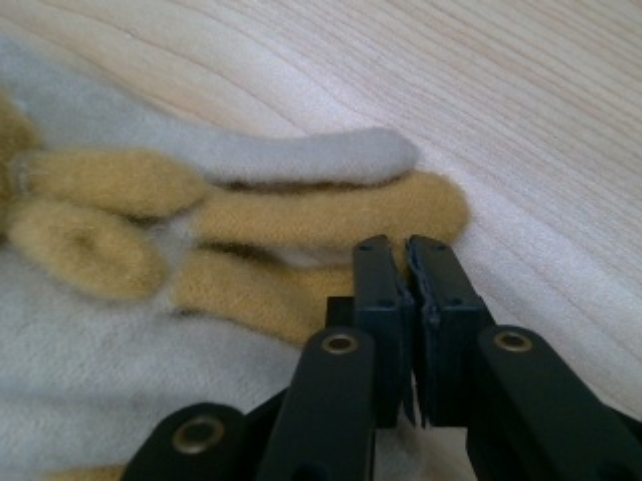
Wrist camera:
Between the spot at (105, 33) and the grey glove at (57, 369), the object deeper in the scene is the spot at (105, 33).
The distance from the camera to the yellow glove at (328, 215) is 9.8 centimeters.
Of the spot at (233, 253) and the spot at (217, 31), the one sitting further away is the spot at (217, 31).
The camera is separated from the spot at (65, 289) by 10.0 centimeters.
